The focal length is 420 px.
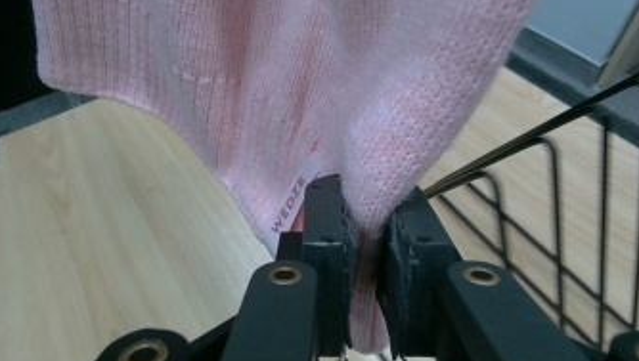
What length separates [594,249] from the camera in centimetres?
32.7

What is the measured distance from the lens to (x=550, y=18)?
52.64 inches

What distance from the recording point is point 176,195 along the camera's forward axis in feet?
1.25

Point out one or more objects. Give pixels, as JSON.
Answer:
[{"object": "pink beanie", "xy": [303, 60]}, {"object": "small white label", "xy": [289, 205]}]

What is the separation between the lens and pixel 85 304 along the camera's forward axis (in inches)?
12.56

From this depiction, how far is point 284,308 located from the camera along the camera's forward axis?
0.06 meters

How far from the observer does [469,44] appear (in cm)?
7.1

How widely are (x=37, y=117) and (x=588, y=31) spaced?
1729 millimetres

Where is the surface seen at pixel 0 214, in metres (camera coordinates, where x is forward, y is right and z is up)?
(0.378, -0.289, -0.031)

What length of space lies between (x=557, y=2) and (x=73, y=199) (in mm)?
1453

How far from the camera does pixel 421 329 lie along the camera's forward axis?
0.08 meters

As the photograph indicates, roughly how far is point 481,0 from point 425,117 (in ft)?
0.07

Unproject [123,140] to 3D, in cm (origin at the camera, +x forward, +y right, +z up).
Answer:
(43.2, -20.3, 4.2)

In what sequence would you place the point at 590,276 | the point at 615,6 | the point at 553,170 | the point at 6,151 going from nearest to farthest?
the point at 590,276 → the point at 553,170 → the point at 6,151 → the point at 615,6

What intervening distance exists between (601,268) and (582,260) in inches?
0.56

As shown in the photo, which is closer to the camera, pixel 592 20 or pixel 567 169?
pixel 567 169

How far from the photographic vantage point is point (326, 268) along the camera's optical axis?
76mm

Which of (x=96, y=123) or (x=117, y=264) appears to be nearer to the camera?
(x=117, y=264)
